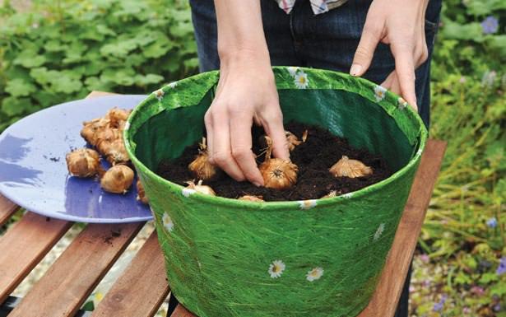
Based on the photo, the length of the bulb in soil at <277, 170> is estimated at 7 centimetres.
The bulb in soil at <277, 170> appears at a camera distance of 129 centimetres.
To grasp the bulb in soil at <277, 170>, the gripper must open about 4 centimetres.
